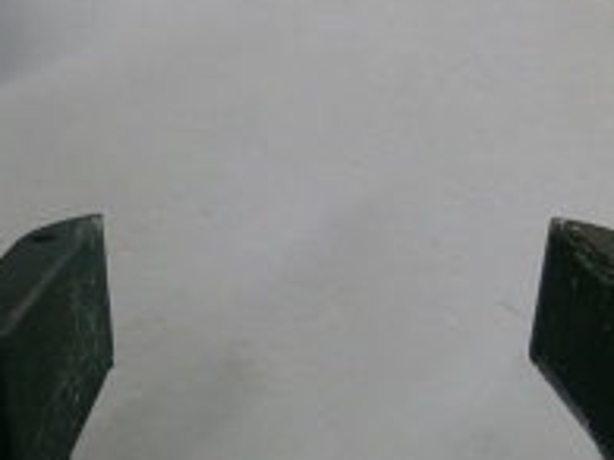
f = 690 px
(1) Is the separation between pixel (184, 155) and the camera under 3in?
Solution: Nope.
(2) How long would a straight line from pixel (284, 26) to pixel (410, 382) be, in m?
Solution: 0.102m.
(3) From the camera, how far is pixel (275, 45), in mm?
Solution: 187mm.
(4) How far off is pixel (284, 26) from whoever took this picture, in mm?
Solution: 191mm.
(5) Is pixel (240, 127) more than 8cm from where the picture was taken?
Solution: Yep.
